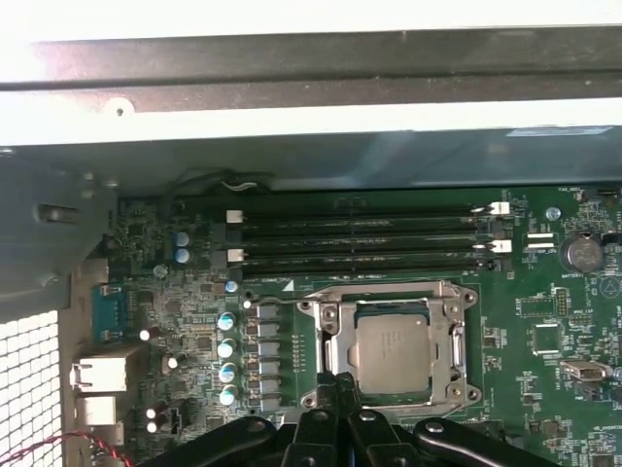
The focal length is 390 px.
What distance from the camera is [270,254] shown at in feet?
0.711

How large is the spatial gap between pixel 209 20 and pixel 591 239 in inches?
9.24

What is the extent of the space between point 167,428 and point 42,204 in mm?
140

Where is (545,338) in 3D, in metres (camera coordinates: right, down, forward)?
(0.136, 0.058, 0.221)

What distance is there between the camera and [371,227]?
0.218 meters

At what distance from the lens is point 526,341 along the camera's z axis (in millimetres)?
221

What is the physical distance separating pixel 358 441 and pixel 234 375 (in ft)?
0.417

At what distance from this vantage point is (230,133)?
0.071 meters

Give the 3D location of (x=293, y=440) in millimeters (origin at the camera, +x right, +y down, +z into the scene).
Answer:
(-5, 54, 102)

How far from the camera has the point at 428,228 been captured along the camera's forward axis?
21.9cm

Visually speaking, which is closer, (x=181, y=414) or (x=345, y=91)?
(x=345, y=91)

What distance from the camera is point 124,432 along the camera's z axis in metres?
0.203

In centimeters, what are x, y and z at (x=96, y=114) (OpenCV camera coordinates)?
(-4.0, -2.3, 7.1)

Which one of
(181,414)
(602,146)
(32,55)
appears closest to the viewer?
(32,55)

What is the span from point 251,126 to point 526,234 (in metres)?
0.204

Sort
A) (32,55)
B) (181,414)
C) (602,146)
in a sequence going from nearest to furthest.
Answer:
(32,55), (602,146), (181,414)

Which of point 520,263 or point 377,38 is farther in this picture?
point 520,263

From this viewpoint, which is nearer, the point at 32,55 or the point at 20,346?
the point at 32,55

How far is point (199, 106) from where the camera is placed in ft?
0.233

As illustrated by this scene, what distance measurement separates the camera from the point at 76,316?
7.53 inches

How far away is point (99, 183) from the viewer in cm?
16.3

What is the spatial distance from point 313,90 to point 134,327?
192mm
